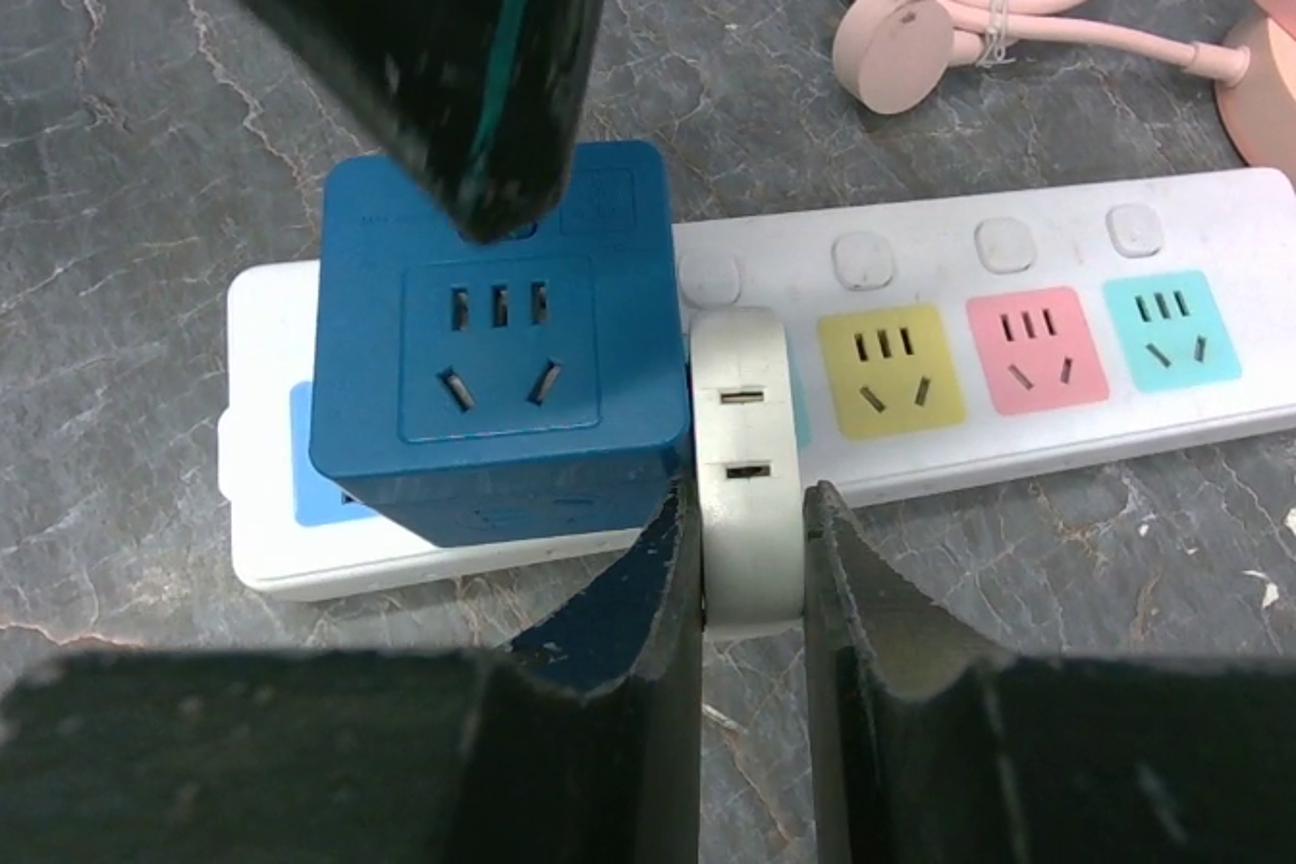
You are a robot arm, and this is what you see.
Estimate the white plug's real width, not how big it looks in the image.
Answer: The real-world width of the white plug is close to 16 millimeters.
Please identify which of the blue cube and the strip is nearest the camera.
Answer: Between the blue cube and the strip, the one more in the foreground is the blue cube.
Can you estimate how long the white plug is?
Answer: The span of the white plug along its longest direction is 54 millimeters.
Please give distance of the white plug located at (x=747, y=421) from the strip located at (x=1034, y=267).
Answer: Straight-line distance, the white plug to the strip: 129 millimeters.
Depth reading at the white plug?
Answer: The white plug is at a depth of 135 millimeters.
